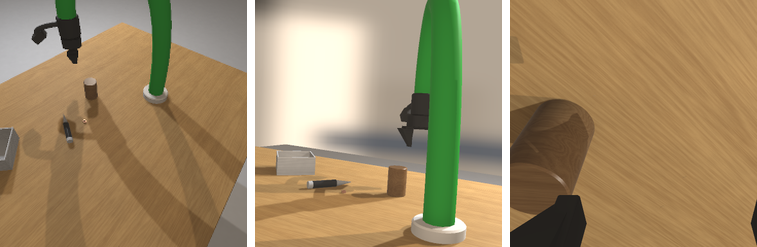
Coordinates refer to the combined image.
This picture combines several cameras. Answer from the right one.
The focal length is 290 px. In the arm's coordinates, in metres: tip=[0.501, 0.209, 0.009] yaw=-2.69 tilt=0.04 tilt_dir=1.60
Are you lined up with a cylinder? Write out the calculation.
Cylinder: pixel (544, 157)
Spot straight below the gripper: (671, 72)
Offset right in the picture ≈ -0.069 m
Offset up in the picture ≈ -0.024 m
Picture right, in the arm's axes = (cos(yaw), sin(yaw)) = (cos(-2.69), sin(-2.69)) = (-0.900, -0.436)
Picture up, in the arm's axes = (-sin(yaw), cos(yaw)) = (0.436, -0.900)
Move = offset right * picture right + offset up * picture up = -0.069 * (-0.900, -0.436) + (-0.024) * (0.436, -0.900) = (0.052, 0.052) m
Target = tip + move = (0.501, 0.209) + (0.052, 0.052) = (0.553, 0.261) m
Distance to move = sqrt(0.052^2 + 0.052^2) = 0.074 m
Lined up (within 0.02 m)? 0.074 >= 0.02, so no
